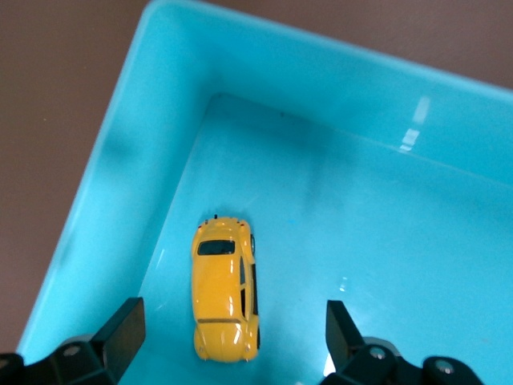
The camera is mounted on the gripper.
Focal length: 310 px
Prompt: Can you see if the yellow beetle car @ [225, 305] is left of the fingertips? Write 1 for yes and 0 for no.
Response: 1

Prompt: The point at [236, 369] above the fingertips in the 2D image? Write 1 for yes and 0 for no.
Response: 0.

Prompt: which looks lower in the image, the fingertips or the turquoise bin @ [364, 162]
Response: In the image, the fingertips appear lower than the turquoise bin @ [364, 162].

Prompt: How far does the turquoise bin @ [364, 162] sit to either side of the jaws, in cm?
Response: Around 9.3 cm right.

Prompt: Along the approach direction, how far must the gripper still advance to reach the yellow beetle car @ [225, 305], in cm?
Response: 4.2 cm more.

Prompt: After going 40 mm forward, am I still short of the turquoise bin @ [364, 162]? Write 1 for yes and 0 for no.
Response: 1

